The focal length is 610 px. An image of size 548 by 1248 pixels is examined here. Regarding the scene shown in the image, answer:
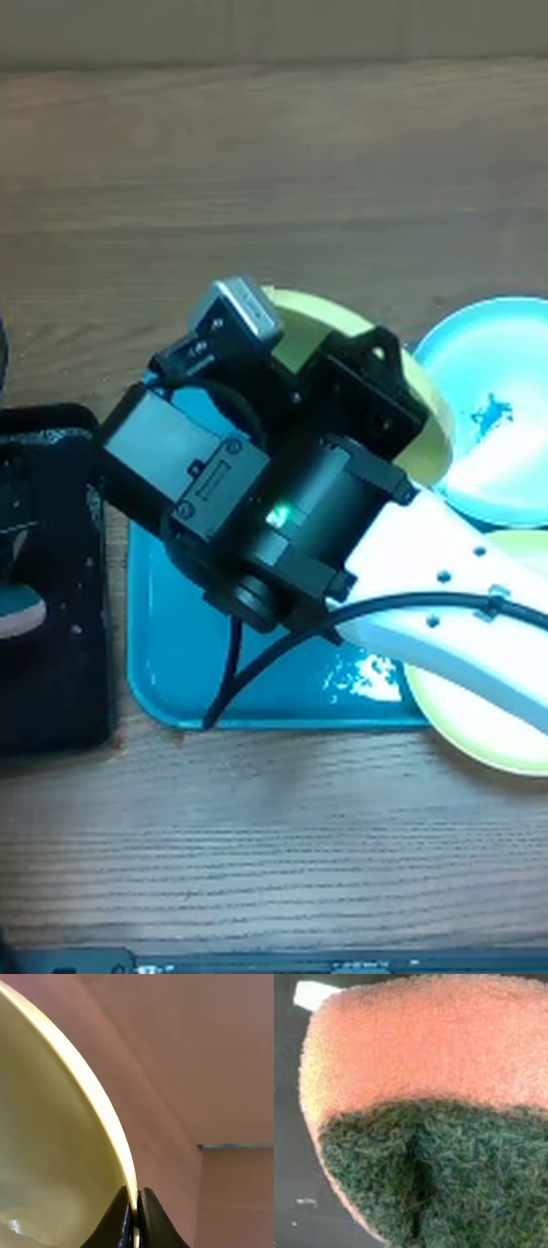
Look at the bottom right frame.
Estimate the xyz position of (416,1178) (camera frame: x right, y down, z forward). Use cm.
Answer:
(0.1, 0.8, 7.3)

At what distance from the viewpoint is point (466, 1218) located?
0.073m

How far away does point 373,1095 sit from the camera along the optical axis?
67 mm

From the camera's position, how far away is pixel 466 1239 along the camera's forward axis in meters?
0.074

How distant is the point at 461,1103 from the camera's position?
65 mm

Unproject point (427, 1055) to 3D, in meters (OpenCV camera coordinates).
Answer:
(0.002, -0.006, 0.068)

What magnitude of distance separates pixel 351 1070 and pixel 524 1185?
24 millimetres

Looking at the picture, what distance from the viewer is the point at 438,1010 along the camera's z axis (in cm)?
7.1

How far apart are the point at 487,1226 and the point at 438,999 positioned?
2.8 cm

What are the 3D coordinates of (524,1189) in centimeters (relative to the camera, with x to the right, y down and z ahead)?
(1.3, 0.9, 7.0)

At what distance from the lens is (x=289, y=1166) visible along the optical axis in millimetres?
188

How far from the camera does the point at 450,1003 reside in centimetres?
7.1

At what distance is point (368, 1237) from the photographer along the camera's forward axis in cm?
20.6

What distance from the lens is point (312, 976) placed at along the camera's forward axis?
0.463 feet
